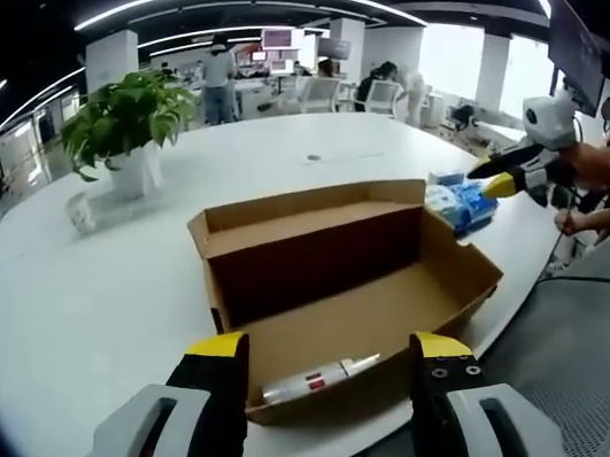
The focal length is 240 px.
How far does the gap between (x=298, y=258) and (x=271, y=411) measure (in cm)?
16.7

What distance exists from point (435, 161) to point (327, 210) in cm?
52.8

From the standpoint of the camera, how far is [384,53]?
504.0 centimetres

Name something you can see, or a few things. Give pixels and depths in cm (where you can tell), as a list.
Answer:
- brown cardboard shoe box (347, 278): 32.0 cm
- white table (83, 311)
- small cup (80, 211)
- grey mesh chair (599, 346)
- red band (319, 377)
- packet (462, 206): 37.2 cm

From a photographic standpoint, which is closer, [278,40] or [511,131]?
[511,131]

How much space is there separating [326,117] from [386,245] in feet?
3.180

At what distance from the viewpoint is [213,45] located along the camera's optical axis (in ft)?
6.638

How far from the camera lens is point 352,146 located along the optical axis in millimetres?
757

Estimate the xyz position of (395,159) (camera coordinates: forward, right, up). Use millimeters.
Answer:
(685, 273, 213)

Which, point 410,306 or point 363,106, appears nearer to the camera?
point 410,306

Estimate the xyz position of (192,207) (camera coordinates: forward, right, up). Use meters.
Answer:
(0.466, -0.233, 0.044)

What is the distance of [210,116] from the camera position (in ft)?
8.342

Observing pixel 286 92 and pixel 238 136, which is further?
pixel 286 92

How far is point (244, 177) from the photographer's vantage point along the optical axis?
56.7 centimetres

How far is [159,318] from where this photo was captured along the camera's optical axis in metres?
0.262

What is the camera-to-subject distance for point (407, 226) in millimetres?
317

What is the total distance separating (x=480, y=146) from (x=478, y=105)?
39.42 inches

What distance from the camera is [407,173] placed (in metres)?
0.603
